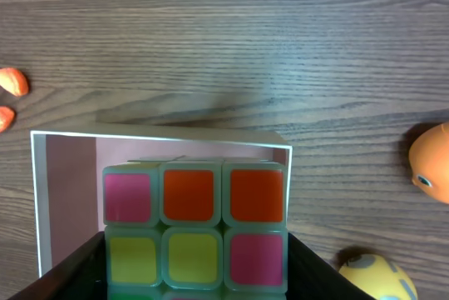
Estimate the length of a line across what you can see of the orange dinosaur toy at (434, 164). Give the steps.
Actual span ≈ 5.5 cm
Edge pixels: (434, 127), (434, 197)
Apparent span = 197 - 127 = 70 px
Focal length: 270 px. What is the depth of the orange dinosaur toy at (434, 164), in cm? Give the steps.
Depth = focal length × actual span / apparent span = 270 × 5.5 / 70 = 21.2 cm
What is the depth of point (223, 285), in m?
0.079
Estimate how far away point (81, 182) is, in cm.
27.0
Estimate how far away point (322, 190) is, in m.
0.259
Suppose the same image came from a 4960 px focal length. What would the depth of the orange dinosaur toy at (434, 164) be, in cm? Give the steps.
Depth = focal length × actual span / apparent span = 4960 × 5.5 / 70 = 389.7 cm
